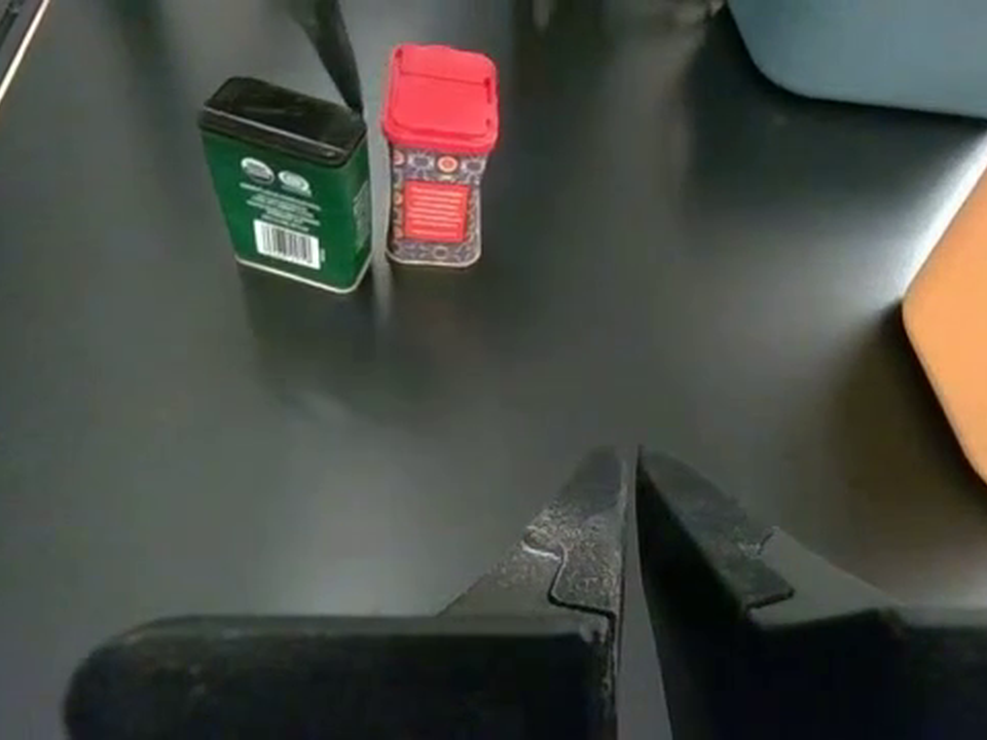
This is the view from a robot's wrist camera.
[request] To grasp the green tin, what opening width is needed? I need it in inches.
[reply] ~2.5 in
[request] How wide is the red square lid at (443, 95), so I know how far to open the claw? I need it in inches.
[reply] ~1.8 in
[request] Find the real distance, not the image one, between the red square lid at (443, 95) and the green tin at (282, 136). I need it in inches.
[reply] ~2.7 in
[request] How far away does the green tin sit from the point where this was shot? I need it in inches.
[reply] ~9.9 in
